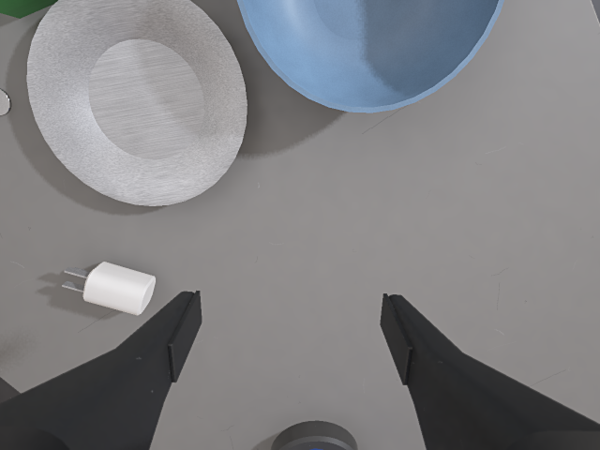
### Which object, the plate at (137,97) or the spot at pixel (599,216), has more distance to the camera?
the spot at pixel (599,216)

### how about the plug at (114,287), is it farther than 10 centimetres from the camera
yes

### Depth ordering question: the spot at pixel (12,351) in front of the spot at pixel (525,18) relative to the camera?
no

